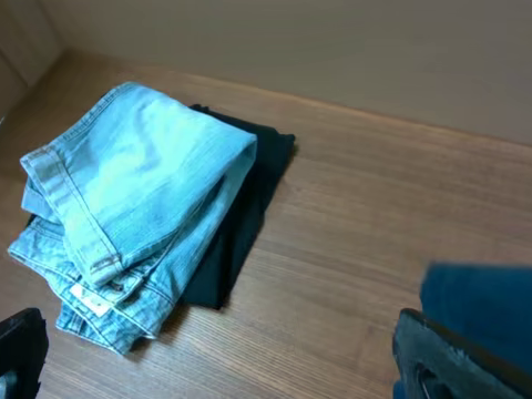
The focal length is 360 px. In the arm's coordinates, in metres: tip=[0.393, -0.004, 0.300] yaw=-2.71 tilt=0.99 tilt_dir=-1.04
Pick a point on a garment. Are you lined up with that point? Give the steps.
Garment: at (137, 175)
Spot straight below the gripper: (265, 388)
Gap right in the image ≈ -0.135 m
Gap up in the image ≈ 0.220 m
Image right, in the arm's axes = (cos(yaw), sin(yaw)) = (cos(-2.71), sin(-2.71)) = (-0.908, -0.418)
Image up, in the arm's axes = (-sin(yaw), cos(yaw)) = (0.418, -0.908)
Move = gap right × image right + gap up × image up = -0.135 × (-0.908, -0.418) + 0.220 × (0.418, -0.908) = (0.215, -0.143) m
New position = tip + move = (0.393, -0.004) + (0.215, -0.143) = (0.608, -0.147) m
Length of the move = √(0.215² + (-0.143)²) = 0.258 m
Lined up (within 0.02 m)? 0.258 ≥ 0.02, so no
